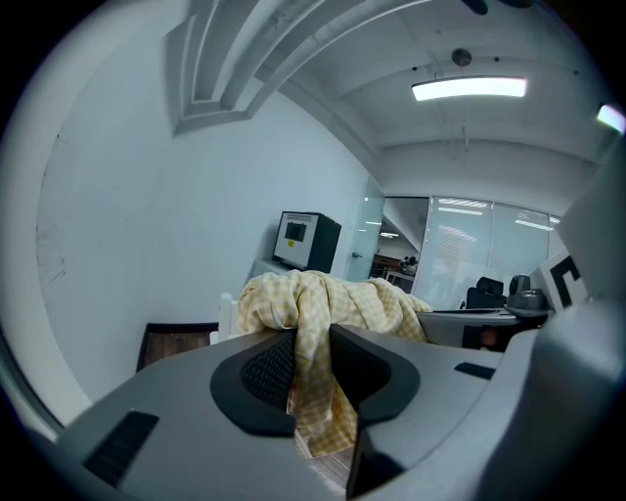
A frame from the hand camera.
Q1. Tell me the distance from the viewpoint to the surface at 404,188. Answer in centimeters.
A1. 237cm

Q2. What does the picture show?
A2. A fisheye view of a gripper holding a yellow and white checked cloth in a white-walled room with glass partitions.

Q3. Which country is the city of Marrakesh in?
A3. Marrakesh is in Morocco.

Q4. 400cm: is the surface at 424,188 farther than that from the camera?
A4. No

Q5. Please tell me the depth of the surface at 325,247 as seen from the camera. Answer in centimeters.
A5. 120cm

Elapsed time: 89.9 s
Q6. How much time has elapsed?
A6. 89.9 seconds have elapsed.

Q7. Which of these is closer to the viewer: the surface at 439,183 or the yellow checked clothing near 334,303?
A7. The yellow checked clothing near 334,303

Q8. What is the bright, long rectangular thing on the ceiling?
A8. A ceiling light

